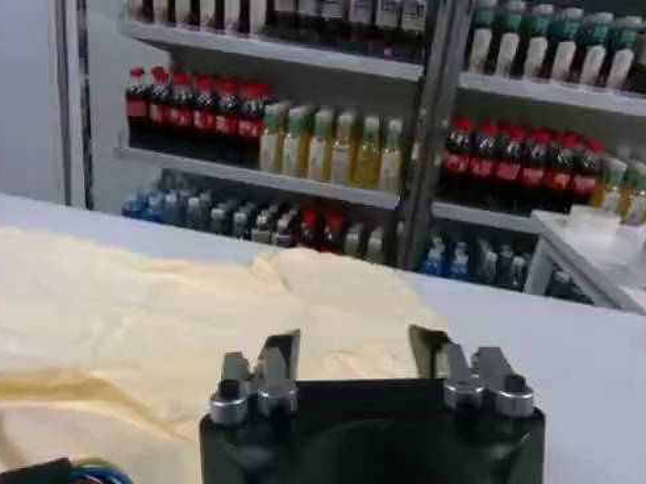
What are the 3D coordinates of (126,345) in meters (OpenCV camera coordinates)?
(-0.144, 0.076, 0.326)

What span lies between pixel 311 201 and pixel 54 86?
4.630 ft

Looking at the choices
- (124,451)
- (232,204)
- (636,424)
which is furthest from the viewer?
(232,204)

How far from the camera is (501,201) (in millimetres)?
1233

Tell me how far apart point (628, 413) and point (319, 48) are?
1161 millimetres

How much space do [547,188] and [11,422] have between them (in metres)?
1.27

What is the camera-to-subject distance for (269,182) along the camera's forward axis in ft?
4.28

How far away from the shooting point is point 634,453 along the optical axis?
0.28 metres

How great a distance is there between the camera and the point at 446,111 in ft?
3.58

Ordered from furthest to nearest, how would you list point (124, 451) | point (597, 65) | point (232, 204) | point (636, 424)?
point (232, 204)
point (597, 65)
point (636, 424)
point (124, 451)

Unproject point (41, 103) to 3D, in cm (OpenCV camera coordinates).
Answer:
(-129.8, -63.9, 208.1)

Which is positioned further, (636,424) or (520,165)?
(520,165)

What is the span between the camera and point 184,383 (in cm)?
29.5

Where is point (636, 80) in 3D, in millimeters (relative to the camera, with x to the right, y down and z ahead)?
(842, -433, 1123)

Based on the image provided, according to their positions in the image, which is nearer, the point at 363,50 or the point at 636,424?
the point at 636,424

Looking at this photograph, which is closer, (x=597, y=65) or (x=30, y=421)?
(x=30, y=421)

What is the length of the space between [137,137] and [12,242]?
3.304 feet

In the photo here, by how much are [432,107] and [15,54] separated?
1975mm

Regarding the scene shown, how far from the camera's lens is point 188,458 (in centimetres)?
23.8

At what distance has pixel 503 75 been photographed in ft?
3.84

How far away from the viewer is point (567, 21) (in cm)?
110.7

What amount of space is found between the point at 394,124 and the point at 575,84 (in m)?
0.50

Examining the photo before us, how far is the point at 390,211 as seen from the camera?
147.1 cm
